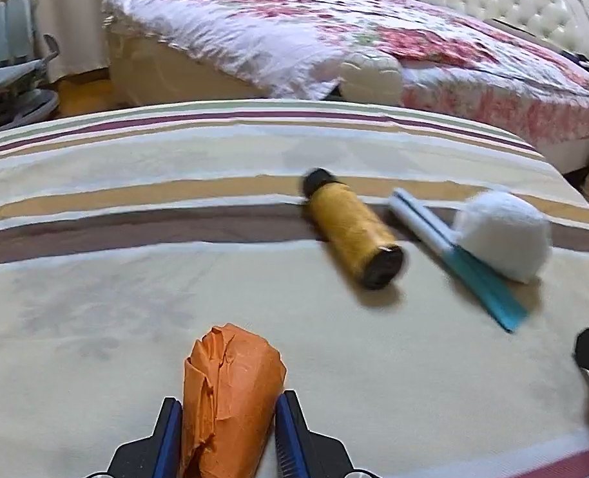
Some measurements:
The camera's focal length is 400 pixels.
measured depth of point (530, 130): 92.6 centimeters
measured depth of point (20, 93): 184.4 centimeters
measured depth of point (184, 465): 9.2 centimeters
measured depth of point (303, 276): 16.8 centimeters
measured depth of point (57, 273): 15.6 centimeters
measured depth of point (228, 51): 65.3 centimeters
